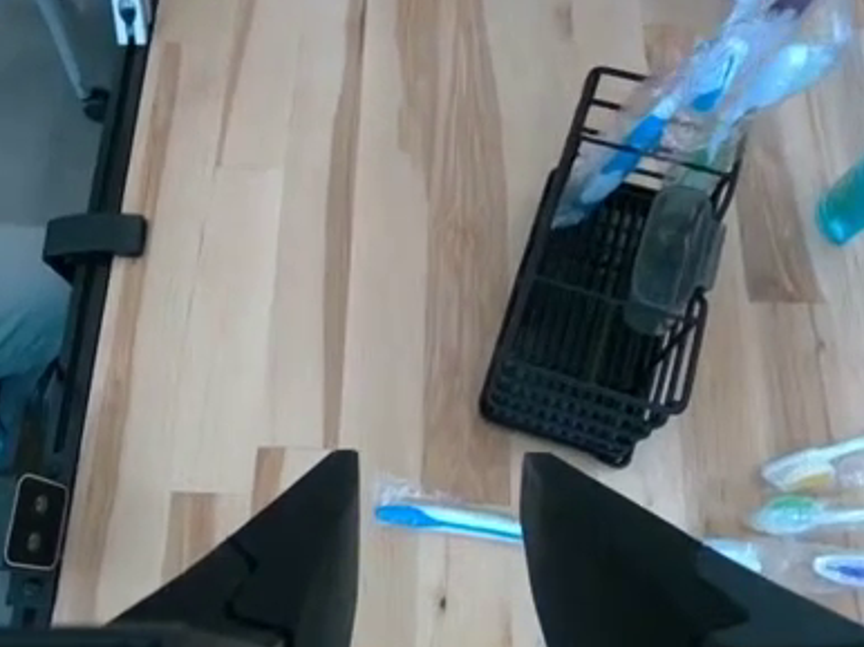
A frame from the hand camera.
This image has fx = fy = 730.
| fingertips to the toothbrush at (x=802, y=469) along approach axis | 21.9 cm |
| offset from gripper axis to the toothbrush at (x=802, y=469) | right 20.2 cm, then down 12.1 cm |
